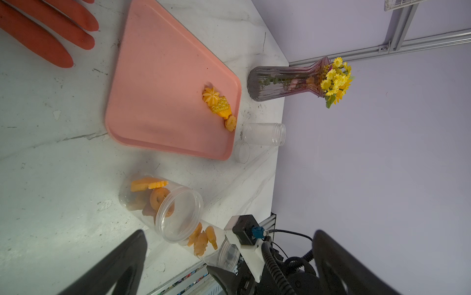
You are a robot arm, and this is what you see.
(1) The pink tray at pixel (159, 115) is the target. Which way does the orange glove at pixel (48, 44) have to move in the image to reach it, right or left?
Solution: Right
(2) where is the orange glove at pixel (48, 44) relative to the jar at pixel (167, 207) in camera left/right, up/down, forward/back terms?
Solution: 0.121 metres left, 0.170 metres up and 0.019 metres back
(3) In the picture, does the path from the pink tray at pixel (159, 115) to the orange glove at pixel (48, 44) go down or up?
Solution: Up
